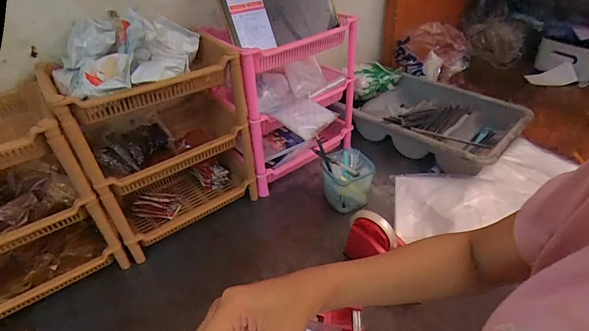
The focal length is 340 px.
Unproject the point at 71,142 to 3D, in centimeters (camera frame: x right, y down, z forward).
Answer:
(-32.6, -3.4, 50.2)

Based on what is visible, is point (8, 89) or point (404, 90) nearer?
point (8, 89)

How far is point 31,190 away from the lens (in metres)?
0.608

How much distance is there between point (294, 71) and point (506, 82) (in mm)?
834

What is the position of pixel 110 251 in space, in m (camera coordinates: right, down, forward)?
(-0.339, 0.160, 0.636)

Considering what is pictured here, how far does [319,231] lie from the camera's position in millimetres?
741

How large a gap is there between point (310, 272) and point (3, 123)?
0.540m

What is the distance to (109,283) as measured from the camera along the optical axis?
0.638 meters

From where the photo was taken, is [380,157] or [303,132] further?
[380,157]

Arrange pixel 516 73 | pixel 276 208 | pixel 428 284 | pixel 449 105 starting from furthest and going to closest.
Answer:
pixel 516 73 → pixel 449 105 → pixel 276 208 → pixel 428 284

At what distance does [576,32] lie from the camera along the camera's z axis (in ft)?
3.519

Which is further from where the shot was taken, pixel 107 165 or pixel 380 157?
pixel 380 157

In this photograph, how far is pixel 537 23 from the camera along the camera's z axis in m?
1.268

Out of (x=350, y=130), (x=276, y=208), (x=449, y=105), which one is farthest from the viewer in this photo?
(x=449, y=105)

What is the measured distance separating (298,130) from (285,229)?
0.214 meters

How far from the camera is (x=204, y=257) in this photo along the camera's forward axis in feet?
2.109

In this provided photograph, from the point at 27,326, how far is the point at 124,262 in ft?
0.558

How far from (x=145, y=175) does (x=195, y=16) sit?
334 millimetres

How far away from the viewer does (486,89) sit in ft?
3.948

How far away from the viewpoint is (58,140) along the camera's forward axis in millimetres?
482

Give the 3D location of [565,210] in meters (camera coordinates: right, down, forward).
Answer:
(0.202, 0.033, 0.256)

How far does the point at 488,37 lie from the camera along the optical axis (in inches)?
51.16

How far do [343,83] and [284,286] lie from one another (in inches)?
24.69
